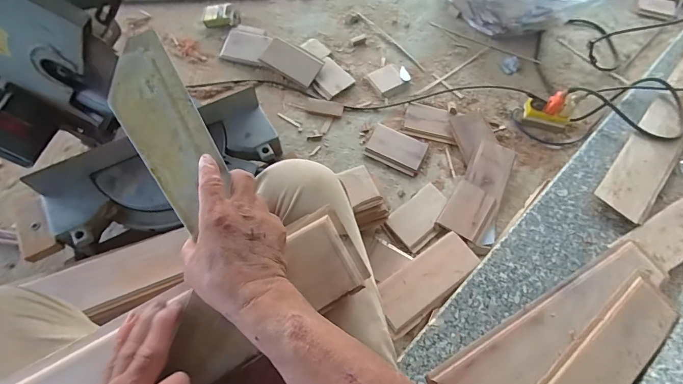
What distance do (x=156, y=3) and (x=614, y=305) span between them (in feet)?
4.294

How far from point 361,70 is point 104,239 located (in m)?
0.737

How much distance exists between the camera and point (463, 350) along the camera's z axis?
1.909 ft

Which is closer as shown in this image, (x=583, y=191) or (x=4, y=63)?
(x=4, y=63)

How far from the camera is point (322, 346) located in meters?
0.293

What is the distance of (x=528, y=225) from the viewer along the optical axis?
2.256ft

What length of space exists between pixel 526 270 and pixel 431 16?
83.8cm

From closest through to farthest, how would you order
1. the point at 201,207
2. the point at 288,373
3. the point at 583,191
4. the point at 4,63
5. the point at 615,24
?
1. the point at 288,373
2. the point at 201,207
3. the point at 4,63
4. the point at 583,191
5. the point at 615,24

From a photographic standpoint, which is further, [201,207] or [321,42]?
[321,42]

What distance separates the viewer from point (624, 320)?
587mm

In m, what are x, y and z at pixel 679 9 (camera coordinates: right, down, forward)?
(1.088, -0.589, 1.171)

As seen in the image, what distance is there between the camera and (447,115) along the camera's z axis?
0.928 meters

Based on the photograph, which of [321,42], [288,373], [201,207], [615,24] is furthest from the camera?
[615,24]

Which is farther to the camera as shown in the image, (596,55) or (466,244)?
(596,55)

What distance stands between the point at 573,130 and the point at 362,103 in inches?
21.76

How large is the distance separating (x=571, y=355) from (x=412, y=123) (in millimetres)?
587

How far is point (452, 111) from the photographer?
0.927m

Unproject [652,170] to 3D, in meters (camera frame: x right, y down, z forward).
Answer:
(0.630, -0.043, 0.736)

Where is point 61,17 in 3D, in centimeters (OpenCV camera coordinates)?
(-34.1, -21.4, 44.3)

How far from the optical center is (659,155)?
75.2 cm

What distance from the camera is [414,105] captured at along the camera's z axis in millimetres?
952

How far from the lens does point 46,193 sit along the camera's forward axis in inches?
26.11

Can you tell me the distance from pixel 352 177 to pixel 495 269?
12.82 inches
